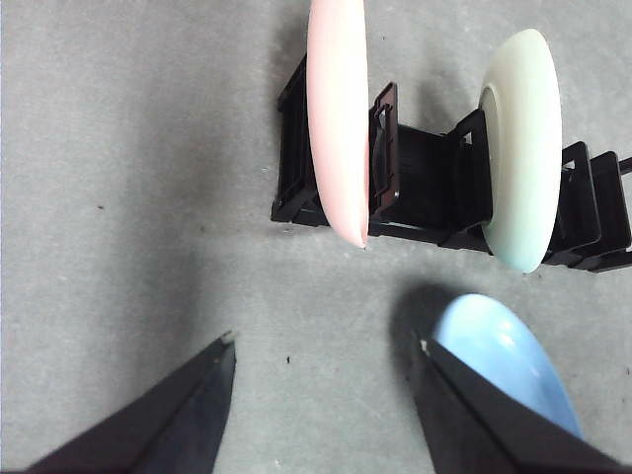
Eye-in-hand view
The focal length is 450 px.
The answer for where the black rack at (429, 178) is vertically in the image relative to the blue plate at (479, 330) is up.
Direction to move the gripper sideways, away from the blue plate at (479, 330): left.
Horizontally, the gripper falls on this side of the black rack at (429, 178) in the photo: left
